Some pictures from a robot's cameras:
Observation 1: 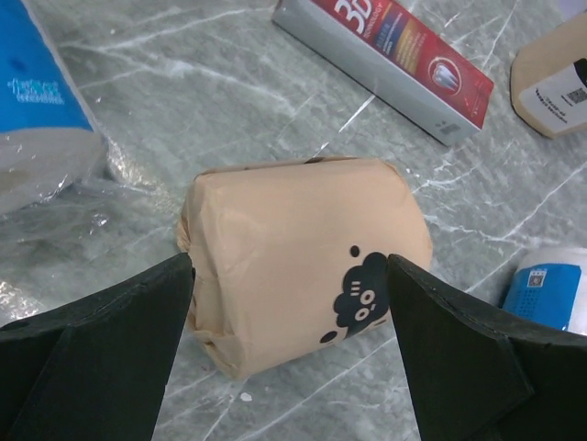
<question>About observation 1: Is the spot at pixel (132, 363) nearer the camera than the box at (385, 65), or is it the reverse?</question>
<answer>spot at pixel (132, 363)</answer>
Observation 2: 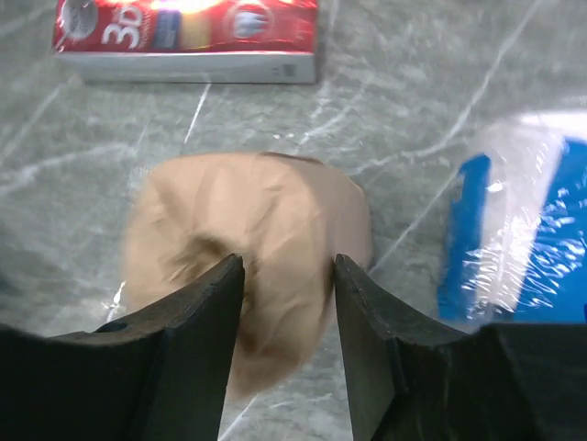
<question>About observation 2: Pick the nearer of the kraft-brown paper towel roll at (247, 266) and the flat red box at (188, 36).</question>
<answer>kraft-brown paper towel roll</answer>
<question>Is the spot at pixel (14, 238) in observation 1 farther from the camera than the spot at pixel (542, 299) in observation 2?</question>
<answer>Yes</answer>
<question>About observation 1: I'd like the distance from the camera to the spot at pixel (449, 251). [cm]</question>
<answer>33.1</answer>
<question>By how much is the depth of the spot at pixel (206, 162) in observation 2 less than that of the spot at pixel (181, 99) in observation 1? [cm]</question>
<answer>10.2</answer>
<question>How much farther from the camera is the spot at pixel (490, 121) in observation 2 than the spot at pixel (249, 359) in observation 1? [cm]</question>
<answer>11.9</answer>
